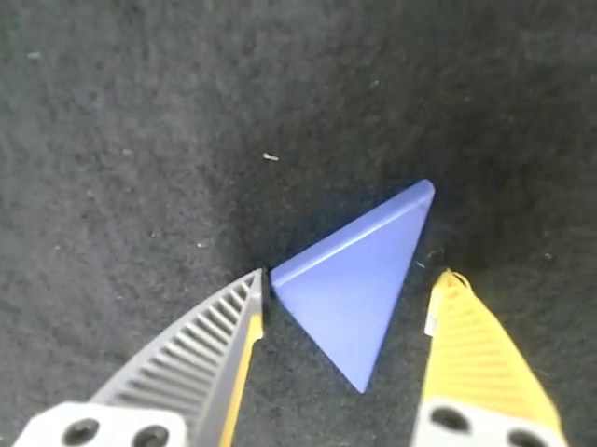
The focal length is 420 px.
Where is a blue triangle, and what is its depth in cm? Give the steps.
Position in the image: (354, 308)
Endpoints: (299, 253), (400, 288)
Span in pixels = √((400 - 299)² + (288 - 253)²) = 107 px
Actual span ≈ 2.8 cm
Distance from the camera = focal length × actual span / span in pixels = 420 × 2.8 / 107 = 11.0 cm
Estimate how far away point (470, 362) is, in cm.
9.0
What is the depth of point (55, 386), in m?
0.131
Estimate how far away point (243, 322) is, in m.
0.104
